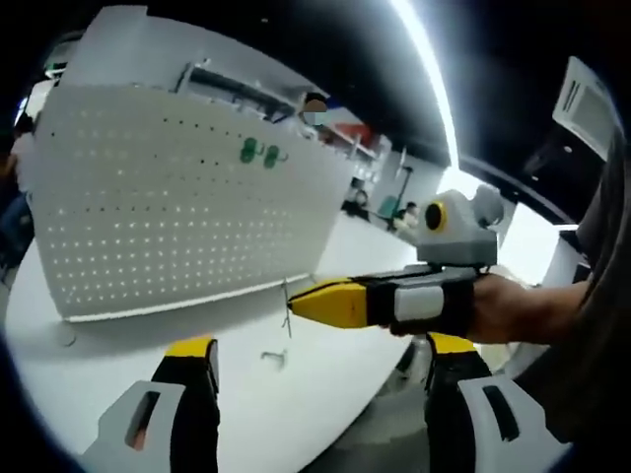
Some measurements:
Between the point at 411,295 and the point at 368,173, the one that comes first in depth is the point at 411,295.
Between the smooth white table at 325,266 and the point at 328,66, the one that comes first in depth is the smooth white table at 325,266.
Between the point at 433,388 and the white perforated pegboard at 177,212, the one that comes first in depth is the point at 433,388.
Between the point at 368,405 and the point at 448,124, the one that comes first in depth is the point at 368,405.
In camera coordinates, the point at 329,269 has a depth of 767 millimeters.
